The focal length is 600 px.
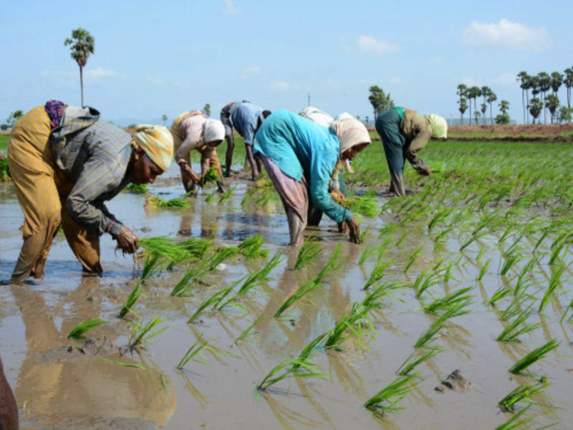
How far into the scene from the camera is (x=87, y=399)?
6.72 ft

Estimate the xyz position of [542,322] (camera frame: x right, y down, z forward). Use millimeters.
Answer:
(1278, 536, 2975)

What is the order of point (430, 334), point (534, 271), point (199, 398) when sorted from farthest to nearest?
point (534, 271), point (430, 334), point (199, 398)

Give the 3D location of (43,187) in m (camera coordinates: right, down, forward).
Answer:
(-1.32, -0.15, 3.23)

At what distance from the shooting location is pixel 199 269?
3312 mm

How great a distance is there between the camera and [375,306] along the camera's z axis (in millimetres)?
3158

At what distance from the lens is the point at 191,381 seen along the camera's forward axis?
2.23 metres

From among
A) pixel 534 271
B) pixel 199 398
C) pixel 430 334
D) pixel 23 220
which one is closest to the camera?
pixel 199 398

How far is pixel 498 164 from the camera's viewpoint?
12.0 m

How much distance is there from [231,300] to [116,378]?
84 cm

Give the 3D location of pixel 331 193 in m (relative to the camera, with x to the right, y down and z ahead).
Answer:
(0.38, -0.18, 5.06)

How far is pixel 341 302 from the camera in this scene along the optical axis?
3.31 m

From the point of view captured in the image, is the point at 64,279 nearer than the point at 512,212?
Yes

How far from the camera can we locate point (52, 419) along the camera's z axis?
189cm

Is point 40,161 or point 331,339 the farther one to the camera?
point 40,161

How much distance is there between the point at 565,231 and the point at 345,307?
2384mm

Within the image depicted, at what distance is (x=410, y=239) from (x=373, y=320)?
7.17ft

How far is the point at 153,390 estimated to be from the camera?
214cm

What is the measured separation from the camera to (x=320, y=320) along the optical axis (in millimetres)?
2994

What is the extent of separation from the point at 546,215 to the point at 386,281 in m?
3.37

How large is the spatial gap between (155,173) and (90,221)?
0.44 metres

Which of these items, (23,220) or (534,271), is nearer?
(534,271)

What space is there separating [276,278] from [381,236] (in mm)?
1585
